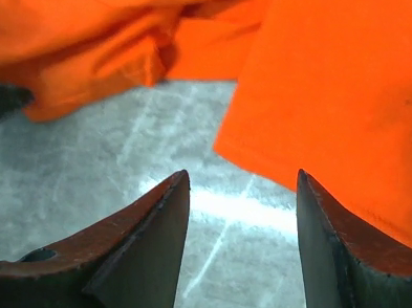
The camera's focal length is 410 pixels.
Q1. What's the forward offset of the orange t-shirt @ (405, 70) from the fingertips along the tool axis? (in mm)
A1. Close to 93 mm.

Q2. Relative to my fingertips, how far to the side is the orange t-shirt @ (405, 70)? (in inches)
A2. Maybe 3.5 in to the right.

